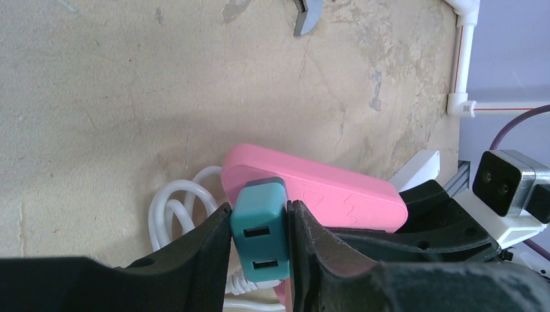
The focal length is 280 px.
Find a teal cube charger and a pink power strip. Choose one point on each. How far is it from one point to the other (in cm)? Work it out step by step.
Teal cube charger: pixel (258, 214), depth: about 12.5 cm
Pink power strip: pixel (352, 199), depth: about 18.8 cm
Offset in the image plane: about 5.9 cm
Depth offset = 18.8 - 12.5 = 6.3 cm
Distance = sqrt(offset in the image plane^2 + depth offset^2) = sqrt(5.9^2 + 6.3^2) = 8.6 cm
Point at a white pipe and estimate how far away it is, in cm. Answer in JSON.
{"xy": [486, 107], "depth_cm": 53.3}
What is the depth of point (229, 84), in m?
0.242
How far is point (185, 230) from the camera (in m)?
0.222
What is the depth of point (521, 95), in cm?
57.9
